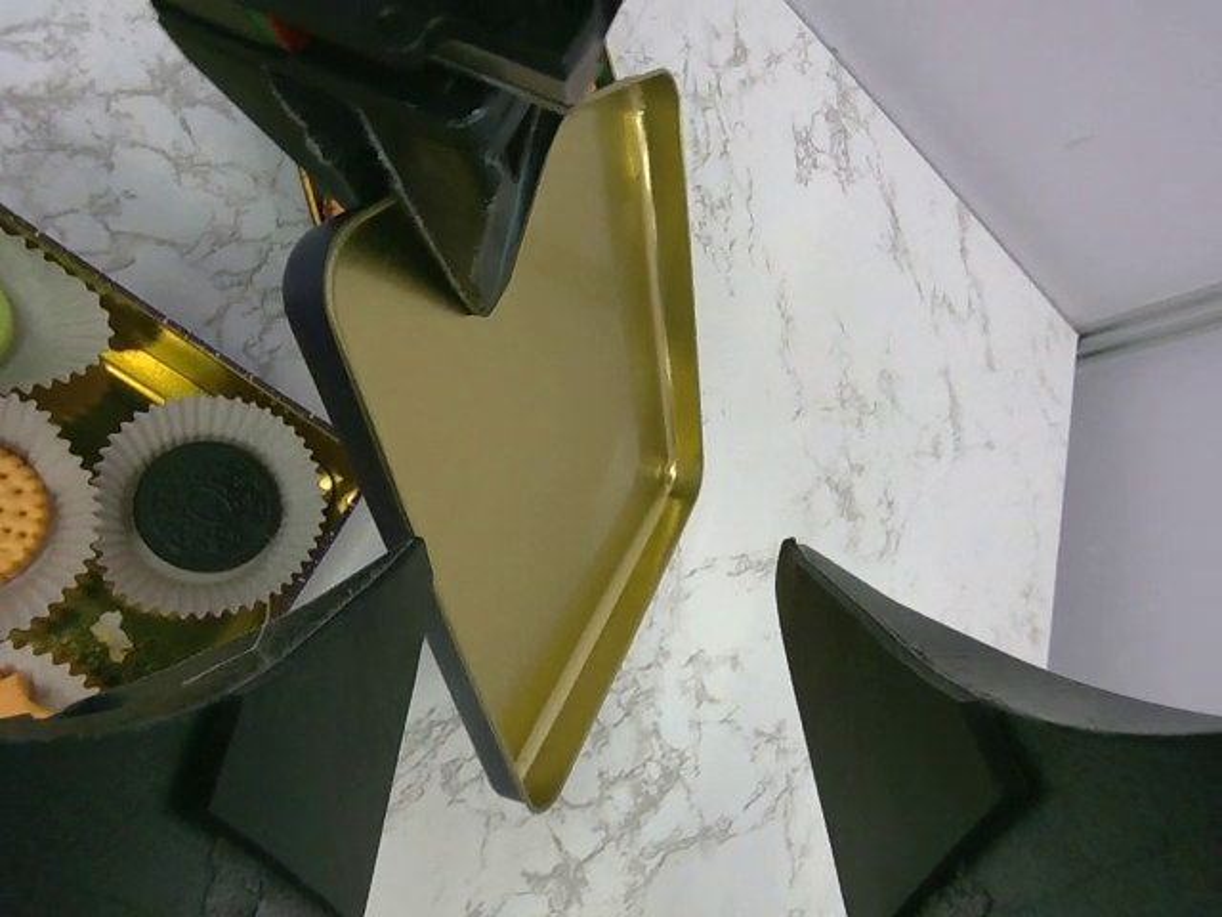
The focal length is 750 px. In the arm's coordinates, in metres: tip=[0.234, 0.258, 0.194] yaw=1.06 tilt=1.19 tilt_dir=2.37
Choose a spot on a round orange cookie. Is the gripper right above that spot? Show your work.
Round orange cookie: pixel (31, 511)
Going straight down, the gripper lands at: (471, 588)
Offset right in the image ≈ -0.108 m
Offset up in the image ≈ 0.027 m
Image right, in the arm's axes = (cos(yaw), sin(yaw)) = (cos(1.06), sin(1.06)) = (0.489, 0.872)
Image up, in the arm's axes = (-sin(yaw), cos(yaw)) = (-0.872, 0.489)
Move = offset right · image right + offset up · image up = -0.108 · (0.489, 0.872) + 0.027 · (-0.872, 0.489) = (-0.076, -0.081) m
Goal = tip + move = (0.234, 0.258) + (-0.076, -0.081) = (0.158, 0.177) m
Length of the move = √((-0.076)² + (-0.081)²) = 0.111 m
Lined up (within 0.02 m)? 0.111 ≥ 0.02, so no
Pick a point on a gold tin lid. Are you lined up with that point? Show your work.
Gold tin lid: pixel (537, 425)
Going straight down, the gripper lands at: (471, 588)
Offset right in the image ≈ 0.022 m
Offset up in the image ≈ 0.051 m
Image right, in the arm's axes = (cos(yaw), sin(yaw)) = (cos(1.06), sin(1.06)) = (0.489, 0.872)
Image up, in the arm's axes = (-sin(yaw), cos(yaw)) = (-0.872, 0.489)
Move = offset right · image right + offset up · image up = 0.022 · (0.489, 0.872) + 0.051 · (-0.872, 0.489) = (-0.034, 0.044) m
Goal = tip + move = (0.234, 0.258) + (-0.034, 0.044) = (0.200, 0.302) m
Length of the move = √((-0.034)² + 0.044²) = 0.056 m
Lined up (within 0.02 m)? 0.056 ≥ 0.02, so no
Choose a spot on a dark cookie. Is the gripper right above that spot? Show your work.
Dark cookie: pixel (205, 505)
Going straight down, the gripper lands at: (471, 588)
Offset right in the image ≈ -0.059 m
Offset up in the image ≈ 0.033 m
Image right, in the arm's axes = (cos(yaw), sin(yaw)) = (cos(1.06), sin(1.06)) = (0.489, 0.872)
Image up, in the arm's axes = (-sin(yaw), cos(yaw)) = (-0.872, 0.489)
Move = offset right · image right + offset up · image up = -0.059 · (0.489, 0.872) + 0.033 · (-0.872, 0.489) = (-0.058, -0.035) m
Goal = tip + move = (0.234, 0.258) + (-0.058, -0.035) = (0.176, 0.223) m
Length of the move = √((-0.058)² + (-0.035)²) = 0.068 m
Lined up (within 0.02 m)? 0.068 ≥ 0.02, so no
